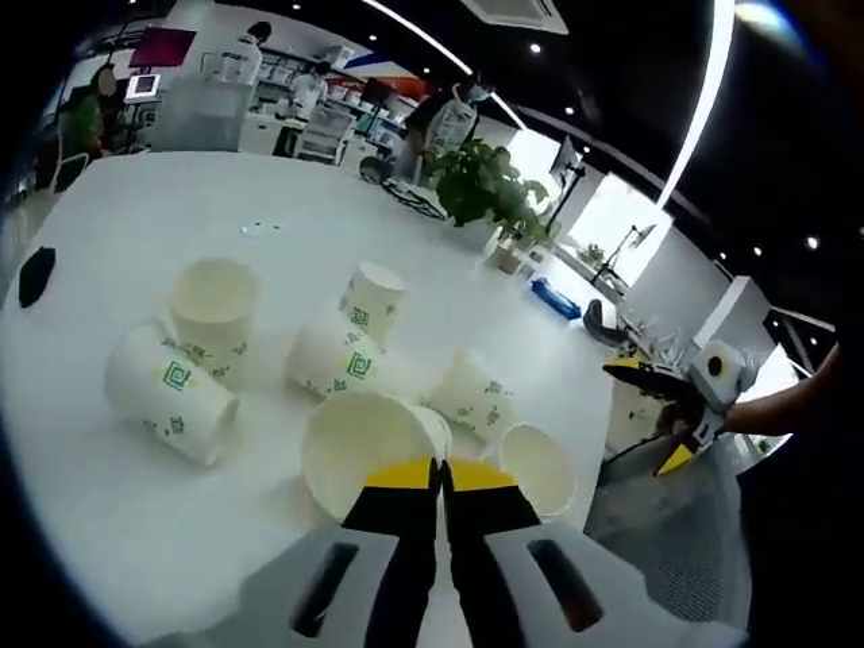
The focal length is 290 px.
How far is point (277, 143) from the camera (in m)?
2.069
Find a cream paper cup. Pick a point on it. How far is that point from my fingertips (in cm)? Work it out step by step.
Where the fingertips would meet: at (433, 433), depth ~ 12.4 cm
Cream paper cup: at (469, 397), depth ~ 23.6 cm
Ahead = object depth - fingertip depth = 23.6 - 12.4 = 11.2 cm
Right of the fingertips ~ 2.8 cm
Down from the fingertips ~ 1.3 cm
Distance = sqrt(ahead**2 + right**2 + down**2) = sqrt(11.2**2 + 2.8**2 + 1.3**2) = 11.6 cm
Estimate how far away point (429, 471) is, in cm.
9.4
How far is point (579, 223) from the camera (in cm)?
505.1
